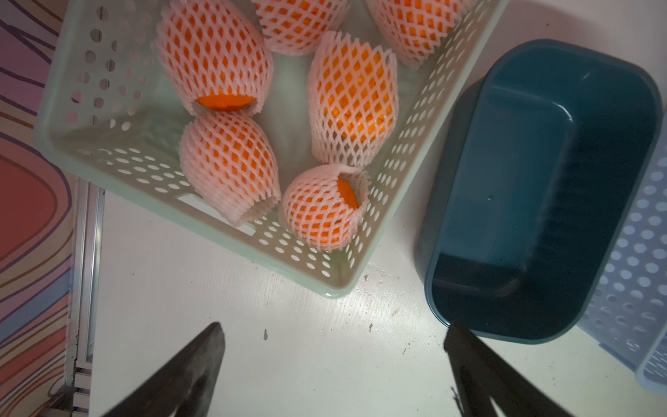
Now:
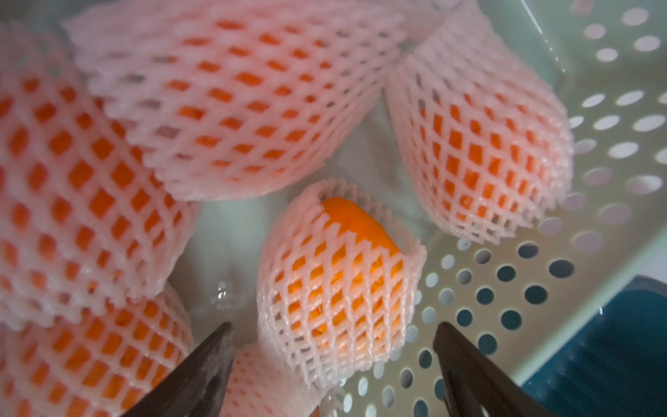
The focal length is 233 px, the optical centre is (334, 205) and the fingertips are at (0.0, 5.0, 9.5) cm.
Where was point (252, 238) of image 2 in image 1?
[299, 107]
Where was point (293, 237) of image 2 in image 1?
[326, 50]
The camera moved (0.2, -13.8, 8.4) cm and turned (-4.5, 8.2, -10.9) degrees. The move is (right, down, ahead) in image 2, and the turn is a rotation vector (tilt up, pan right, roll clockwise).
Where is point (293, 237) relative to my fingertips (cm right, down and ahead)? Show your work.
Match in image 1: (326, 50)
Lens distortion: small, but non-square pixels can throw off triangulation
Depth by eye: about 9.6 cm
Right of the camera = (x - centre x) * depth / focal length = (293 - 334) * 9.6 / 233 = -1.7 cm
Down from the camera = (y - centre y) * depth / focal length = (237 - 205) * 9.6 / 233 = 1.3 cm
Offset = (right, down, depth) - fingertips = (-1.7, 1.3, 9.6) - (0.0, 5.0, 9.5) = (-1.7, -3.7, 0.1) cm
Between the fingers? no
